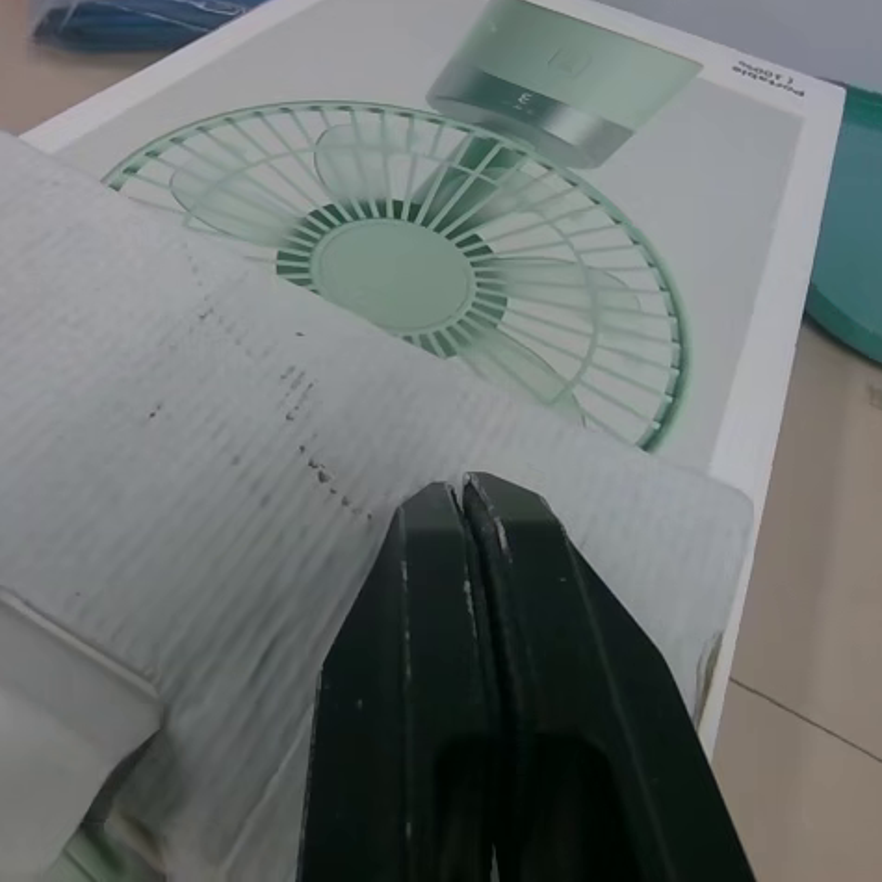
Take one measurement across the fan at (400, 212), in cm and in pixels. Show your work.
Actual size ~ 10.8 cm
Endpoints: (204, 119), (682, 346)
Apparent size = sqrt((682 - 204)**2 + (346 - 119)**2) = 529 px
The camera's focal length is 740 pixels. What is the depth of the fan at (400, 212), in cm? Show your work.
Distance = focal length * actual size / apparent size = 740 * 10.8 / 529 = 15.1 cm
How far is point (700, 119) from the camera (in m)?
0.186
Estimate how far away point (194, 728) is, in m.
0.085
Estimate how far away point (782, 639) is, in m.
0.207
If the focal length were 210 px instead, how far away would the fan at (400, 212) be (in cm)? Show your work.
Distance = focal length * actual size / apparent size = 210 * 10.8 / 529 = 4.3 cm
